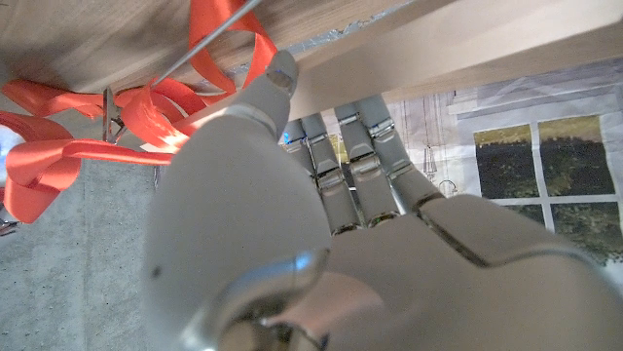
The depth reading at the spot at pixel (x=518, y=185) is 15.1 inches.
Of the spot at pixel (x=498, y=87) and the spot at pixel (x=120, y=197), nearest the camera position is the spot at pixel (x=498, y=87).
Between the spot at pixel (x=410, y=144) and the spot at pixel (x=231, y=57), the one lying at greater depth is the spot at pixel (x=410, y=144).
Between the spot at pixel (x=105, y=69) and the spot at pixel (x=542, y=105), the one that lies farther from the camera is the spot at pixel (x=542, y=105).
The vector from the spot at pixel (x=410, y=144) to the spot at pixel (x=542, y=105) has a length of 8.5 inches.
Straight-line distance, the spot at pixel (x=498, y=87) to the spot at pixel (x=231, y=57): 18.8 inches.
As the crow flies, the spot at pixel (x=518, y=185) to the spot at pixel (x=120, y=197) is 44.2 inches.
